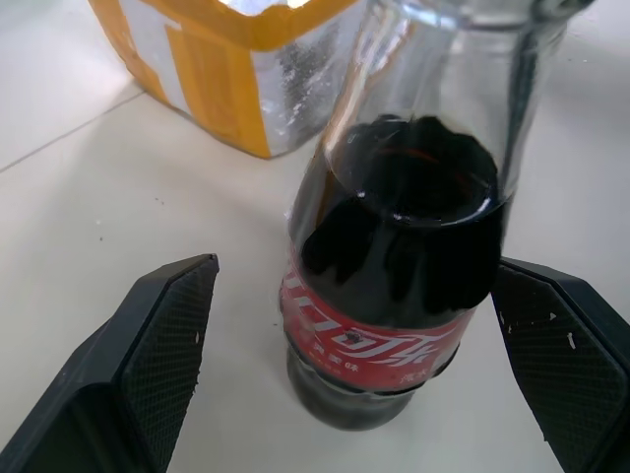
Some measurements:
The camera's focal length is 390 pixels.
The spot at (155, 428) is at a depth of 6.5 centimetres.
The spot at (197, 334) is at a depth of 8.6 centimetres.
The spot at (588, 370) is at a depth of 6.4 centimetres.
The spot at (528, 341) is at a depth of 8.0 centimetres.
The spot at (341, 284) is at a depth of 8.0 centimetres.
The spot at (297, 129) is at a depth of 23.8 centimetres.
